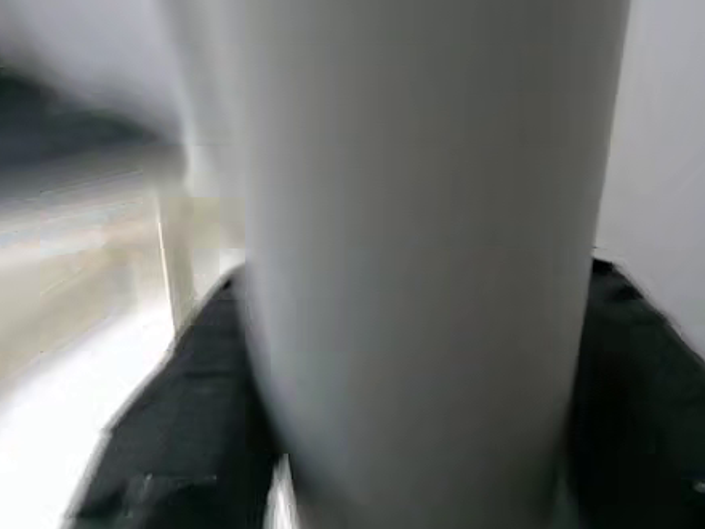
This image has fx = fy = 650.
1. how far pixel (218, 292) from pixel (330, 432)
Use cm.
Approx. 3 centimetres
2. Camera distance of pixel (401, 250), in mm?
Approx. 55 millimetres
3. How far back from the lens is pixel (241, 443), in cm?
Approx. 7 centimetres
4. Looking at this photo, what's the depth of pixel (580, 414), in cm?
Approx. 8 centimetres
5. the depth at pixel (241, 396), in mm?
Approx. 68 millimetres
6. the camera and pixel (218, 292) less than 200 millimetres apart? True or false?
True
